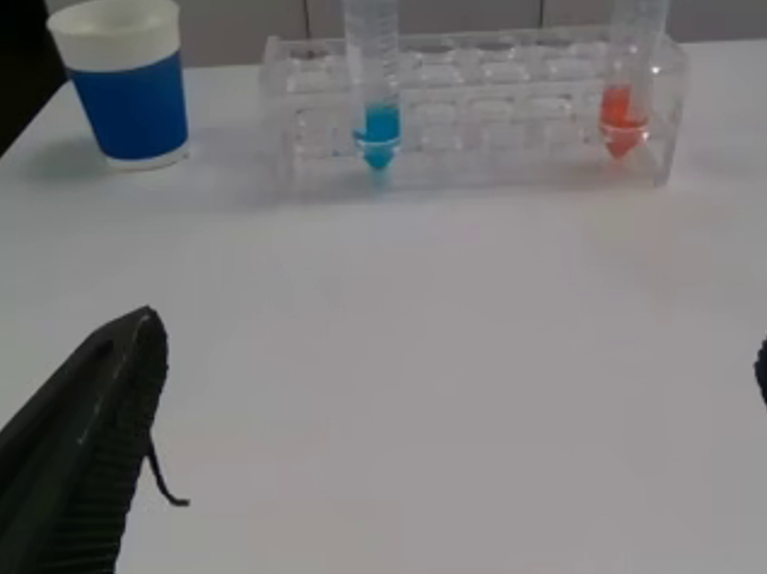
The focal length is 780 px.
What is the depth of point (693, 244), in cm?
41.4
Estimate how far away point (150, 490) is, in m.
0.298
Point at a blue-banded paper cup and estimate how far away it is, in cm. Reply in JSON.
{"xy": [116, 32], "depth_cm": 44.1}
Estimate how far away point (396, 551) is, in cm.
27.2
